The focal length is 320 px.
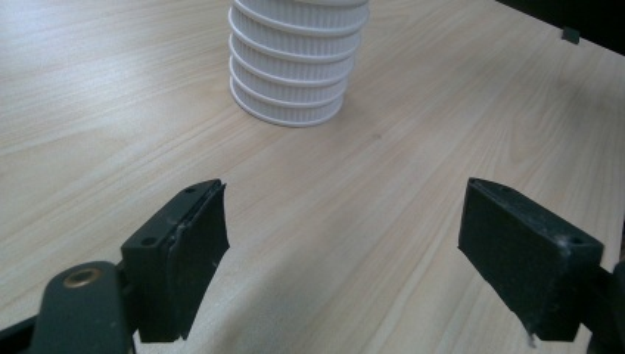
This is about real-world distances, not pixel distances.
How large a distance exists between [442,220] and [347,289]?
0.07 m

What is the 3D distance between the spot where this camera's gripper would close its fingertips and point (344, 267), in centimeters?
4.9

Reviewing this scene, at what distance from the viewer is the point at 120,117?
0.599 ft

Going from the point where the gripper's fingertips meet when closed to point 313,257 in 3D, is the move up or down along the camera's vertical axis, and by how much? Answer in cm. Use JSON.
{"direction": "down", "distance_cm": 3.0}

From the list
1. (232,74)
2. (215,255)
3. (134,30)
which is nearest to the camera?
(215,255)

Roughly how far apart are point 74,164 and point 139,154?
0.03 metres

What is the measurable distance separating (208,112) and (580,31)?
535 millimetres

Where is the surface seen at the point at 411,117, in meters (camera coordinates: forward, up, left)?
(0.234, 0.044, -0.073)

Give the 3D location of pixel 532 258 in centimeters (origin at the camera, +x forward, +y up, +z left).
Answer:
(6.7, -1.7, -4.6)

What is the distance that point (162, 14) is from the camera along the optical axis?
266 millimetres

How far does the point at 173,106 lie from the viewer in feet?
0.64

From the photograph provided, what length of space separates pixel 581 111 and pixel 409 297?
0.27m

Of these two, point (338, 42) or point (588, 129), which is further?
point (588, 129)

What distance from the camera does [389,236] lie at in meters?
0.16

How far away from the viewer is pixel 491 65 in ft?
1.04

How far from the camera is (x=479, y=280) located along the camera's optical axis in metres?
0.15

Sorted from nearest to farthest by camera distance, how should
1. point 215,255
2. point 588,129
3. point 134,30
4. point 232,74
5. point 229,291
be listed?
point 215,255
point 229,291
point 232,74
point 134,30
point 588,129

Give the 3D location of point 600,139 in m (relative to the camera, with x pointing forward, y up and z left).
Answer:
(0.263, 0.031, -0.239)

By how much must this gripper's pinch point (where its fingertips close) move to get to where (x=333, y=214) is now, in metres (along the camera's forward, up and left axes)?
(0.052, -0.012, -0.001)

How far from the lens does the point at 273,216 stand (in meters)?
0.16

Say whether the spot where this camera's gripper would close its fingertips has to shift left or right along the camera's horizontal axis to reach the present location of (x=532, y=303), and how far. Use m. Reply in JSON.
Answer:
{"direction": "right", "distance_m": 0.036}

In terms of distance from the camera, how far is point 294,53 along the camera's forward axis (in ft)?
0.54

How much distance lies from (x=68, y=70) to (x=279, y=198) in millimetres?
161

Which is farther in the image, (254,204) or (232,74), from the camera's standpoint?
(232,74)

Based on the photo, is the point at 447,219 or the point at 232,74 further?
the point at 232,74

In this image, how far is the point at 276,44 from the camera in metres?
0.16
